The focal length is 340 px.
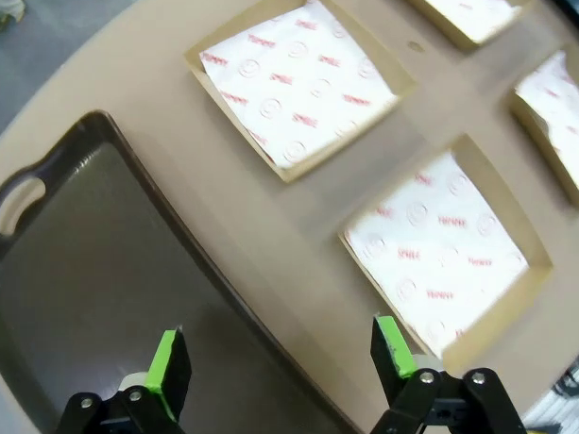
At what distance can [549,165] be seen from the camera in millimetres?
268

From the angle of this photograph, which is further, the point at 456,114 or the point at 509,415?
the point at 456,114

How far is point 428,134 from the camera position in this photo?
0.276 metres

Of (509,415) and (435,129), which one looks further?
(435,129)

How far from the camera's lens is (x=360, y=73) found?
0.878 feet

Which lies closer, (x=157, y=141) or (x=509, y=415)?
(x=509, y=415)

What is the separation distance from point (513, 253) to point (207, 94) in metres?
0.302

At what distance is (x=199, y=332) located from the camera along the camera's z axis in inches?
10.24

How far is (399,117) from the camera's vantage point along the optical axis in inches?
10.93

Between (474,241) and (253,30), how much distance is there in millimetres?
261

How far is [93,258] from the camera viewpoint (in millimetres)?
271

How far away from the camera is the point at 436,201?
25.5cm

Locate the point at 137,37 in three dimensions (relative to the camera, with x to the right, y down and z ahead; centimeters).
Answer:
(-15.7, -18.7, 29.8)

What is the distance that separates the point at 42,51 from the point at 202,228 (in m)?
1.247

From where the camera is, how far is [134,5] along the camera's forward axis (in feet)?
0.999

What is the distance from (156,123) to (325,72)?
155 millimetres

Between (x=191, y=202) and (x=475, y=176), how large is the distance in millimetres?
236

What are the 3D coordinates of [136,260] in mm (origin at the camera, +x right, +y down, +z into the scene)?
(-129, 37, 268)

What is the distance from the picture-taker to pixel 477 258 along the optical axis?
0.254m

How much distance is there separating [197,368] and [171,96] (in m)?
0.239

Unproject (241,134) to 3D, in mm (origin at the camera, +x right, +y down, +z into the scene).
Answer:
(-40, -70, 281)
